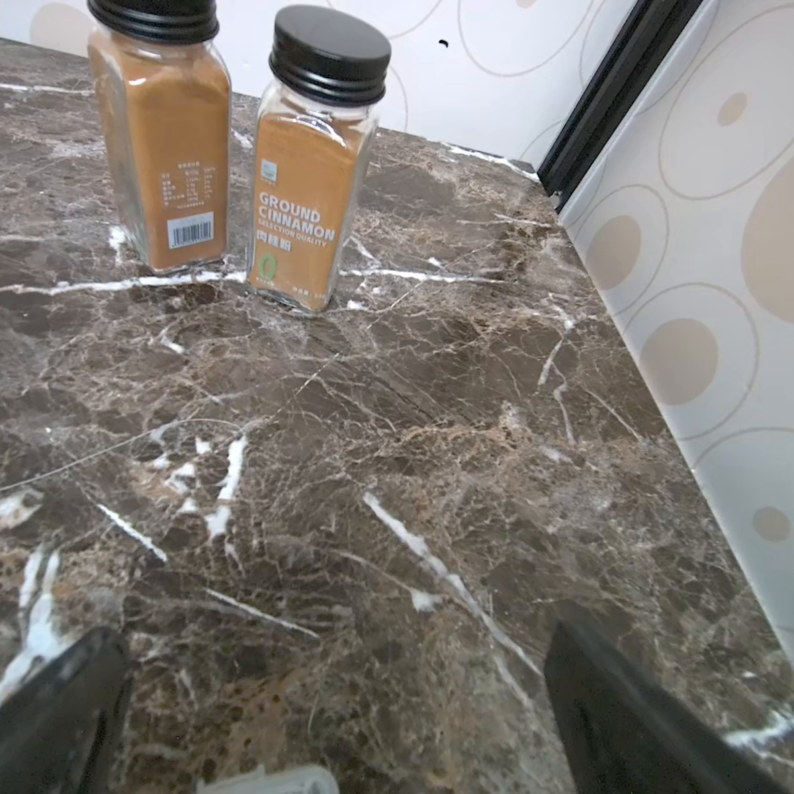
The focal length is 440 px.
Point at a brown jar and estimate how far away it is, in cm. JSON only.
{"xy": [329, 56], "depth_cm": 14.5}
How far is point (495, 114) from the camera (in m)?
0.40
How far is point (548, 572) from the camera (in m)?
0.18
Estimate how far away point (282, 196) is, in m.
0.18
